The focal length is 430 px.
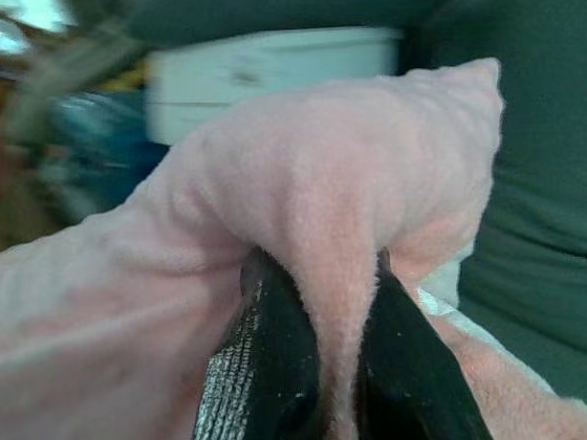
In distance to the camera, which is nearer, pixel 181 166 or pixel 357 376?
pixel 357 376

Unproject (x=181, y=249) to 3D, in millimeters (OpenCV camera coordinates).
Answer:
(-30, 8, 115)

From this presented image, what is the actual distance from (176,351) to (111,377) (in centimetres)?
2.0

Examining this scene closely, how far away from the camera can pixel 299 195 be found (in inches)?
2.85

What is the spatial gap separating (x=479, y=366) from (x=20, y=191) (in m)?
1.066

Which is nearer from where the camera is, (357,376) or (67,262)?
(357,376)

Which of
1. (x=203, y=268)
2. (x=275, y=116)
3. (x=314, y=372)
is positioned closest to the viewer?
(x=314, y=372)

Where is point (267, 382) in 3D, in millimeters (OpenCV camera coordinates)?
(-4, 23, 59)

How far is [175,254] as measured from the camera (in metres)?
0.116

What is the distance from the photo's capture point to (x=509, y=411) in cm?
8.5

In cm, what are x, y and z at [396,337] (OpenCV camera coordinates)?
(1.5, 1.8, 6.4)

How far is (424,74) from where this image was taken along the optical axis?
159 mm

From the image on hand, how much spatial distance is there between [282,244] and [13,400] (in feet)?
0.342

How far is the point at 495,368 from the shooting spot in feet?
0.302

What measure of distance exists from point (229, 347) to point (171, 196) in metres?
0.064

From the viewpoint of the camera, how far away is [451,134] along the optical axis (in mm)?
116

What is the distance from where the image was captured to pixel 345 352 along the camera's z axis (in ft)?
0.214

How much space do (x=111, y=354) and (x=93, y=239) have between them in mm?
47

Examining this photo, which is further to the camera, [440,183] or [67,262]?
[67,262]

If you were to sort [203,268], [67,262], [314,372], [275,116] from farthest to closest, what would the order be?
[67,262] → [203,268] → [275,116] → [314,372]

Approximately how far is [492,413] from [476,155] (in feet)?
0.239

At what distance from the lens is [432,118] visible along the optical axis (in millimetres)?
111

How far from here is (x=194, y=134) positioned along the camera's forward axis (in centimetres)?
11.8
